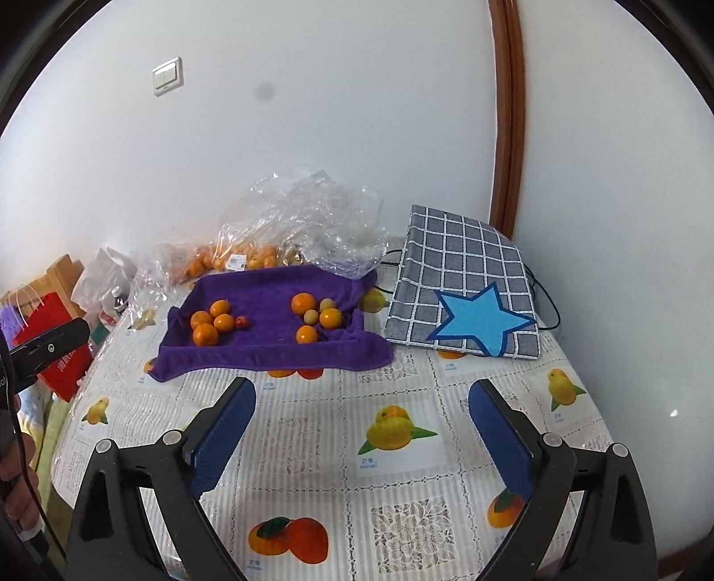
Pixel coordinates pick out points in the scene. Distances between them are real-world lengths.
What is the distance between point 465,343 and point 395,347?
0.101 metres

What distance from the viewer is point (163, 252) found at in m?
0.515

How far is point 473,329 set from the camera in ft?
1.253

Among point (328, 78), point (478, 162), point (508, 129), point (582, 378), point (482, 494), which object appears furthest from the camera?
point (478, 162)

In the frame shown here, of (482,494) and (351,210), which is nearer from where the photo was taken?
(482,494)

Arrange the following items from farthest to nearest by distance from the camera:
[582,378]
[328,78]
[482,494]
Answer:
1. [328,78]
2. [582,378]
3. [482,494]

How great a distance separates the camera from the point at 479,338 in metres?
0.366

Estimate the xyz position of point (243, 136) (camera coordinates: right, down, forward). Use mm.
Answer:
(-276, -387, 506)

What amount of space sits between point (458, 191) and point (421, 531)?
0.695 m

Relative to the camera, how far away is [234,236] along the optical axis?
0.587 metres

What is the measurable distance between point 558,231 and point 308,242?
520 millimetres

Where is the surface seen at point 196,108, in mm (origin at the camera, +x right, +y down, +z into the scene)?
(-394, -464, 436)

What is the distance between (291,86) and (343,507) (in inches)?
28.78

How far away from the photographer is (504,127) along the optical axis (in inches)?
19.35

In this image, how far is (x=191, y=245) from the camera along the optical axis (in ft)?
2.143

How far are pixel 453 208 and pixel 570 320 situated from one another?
403 millimetres

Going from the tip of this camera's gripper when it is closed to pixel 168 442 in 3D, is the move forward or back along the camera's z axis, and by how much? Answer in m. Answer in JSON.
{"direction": "back", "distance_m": 0.070}

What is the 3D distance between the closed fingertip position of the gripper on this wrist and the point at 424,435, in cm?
20.4

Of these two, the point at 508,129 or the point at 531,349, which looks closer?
the point at 531,349

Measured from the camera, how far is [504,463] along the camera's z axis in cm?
7.1

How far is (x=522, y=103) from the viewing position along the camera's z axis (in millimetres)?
425

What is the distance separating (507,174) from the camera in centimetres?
55.9

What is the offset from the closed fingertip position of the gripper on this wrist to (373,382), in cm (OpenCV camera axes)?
(1.3, 6.6, 22.1)

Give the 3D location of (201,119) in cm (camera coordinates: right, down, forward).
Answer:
(-38.1, -43.7, 45.9)

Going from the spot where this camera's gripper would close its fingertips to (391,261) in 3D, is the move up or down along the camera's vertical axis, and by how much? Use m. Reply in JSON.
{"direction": "up", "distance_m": 0.125}

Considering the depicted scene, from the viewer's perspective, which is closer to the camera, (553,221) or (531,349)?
(531,349)

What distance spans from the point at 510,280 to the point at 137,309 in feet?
2.497
